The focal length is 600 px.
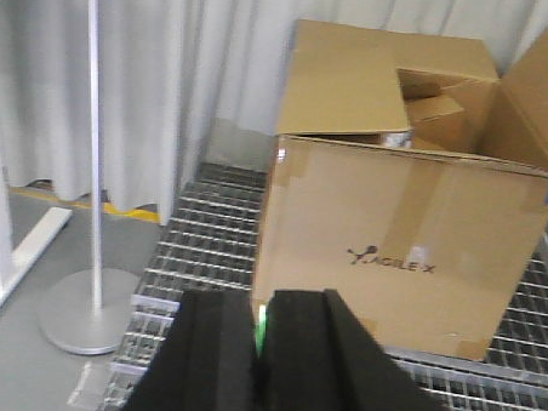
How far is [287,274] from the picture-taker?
1.173 m

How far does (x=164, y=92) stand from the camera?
1.562 metres

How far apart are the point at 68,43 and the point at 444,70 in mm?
963

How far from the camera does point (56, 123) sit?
167.1 centimetres

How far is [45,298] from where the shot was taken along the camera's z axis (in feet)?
4.908

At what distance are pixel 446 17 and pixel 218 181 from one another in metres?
0.772

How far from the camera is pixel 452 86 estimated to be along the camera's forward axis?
138.8 cm

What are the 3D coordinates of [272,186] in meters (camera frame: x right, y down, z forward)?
(-0.004, -0.035, 1.074)

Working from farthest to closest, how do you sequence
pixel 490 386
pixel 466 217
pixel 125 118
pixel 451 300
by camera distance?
1. pixel 125 118
2. pixel 490 386
3. pixel 451 300
4. pixel 466 217

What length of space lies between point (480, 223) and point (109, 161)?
1091 mm

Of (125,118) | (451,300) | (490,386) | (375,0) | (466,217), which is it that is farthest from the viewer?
(125,118)

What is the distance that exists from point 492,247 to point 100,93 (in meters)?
0.795

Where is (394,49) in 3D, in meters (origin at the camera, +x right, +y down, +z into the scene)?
(0.293, -0.382, 1.456)

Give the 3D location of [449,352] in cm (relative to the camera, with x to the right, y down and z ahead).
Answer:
(35.4, 29.7, 125.0)

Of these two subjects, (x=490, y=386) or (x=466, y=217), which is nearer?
(x=466, y=217)

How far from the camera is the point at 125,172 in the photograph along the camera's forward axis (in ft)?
5.738

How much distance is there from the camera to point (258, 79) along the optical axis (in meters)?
1.679

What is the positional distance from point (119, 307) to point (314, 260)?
59.4 centimetres

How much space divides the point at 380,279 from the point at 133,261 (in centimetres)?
76.7

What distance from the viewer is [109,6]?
4.851 ft

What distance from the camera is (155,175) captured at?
177.1 centimetres

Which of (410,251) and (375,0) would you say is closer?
(410,251)

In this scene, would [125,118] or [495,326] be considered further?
[125,118]
